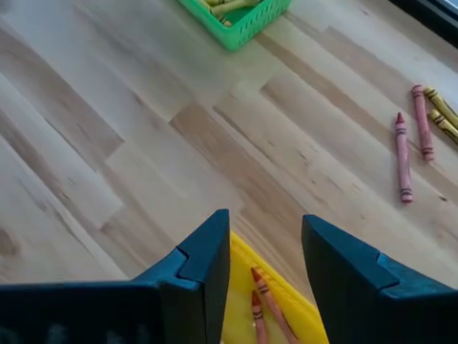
Moving sideways at a steady speed, the reddish crayon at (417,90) would exit the picture quickest by heading which way, left or right?
right
Does moving the reddish crayon to the image centre require increasing its x-coordinate?
no
